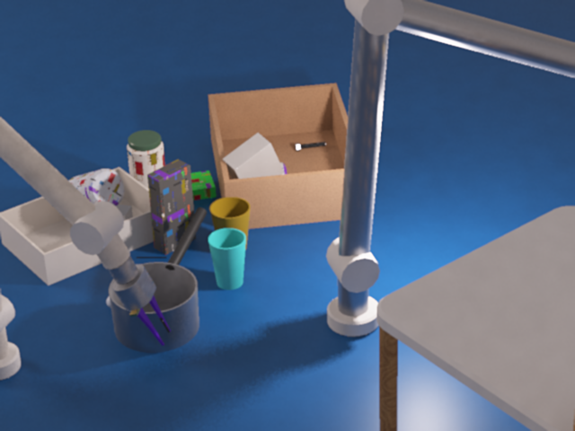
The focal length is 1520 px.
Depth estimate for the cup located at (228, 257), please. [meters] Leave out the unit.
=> 3.02
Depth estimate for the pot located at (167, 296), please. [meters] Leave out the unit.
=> 3.03
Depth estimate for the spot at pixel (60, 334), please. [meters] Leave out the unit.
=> 2.96
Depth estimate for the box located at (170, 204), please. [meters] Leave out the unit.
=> 3.14
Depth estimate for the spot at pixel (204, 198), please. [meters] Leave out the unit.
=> 3.37
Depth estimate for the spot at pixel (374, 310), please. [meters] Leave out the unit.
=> 2.94
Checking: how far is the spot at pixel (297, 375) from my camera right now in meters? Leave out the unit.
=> 2.83
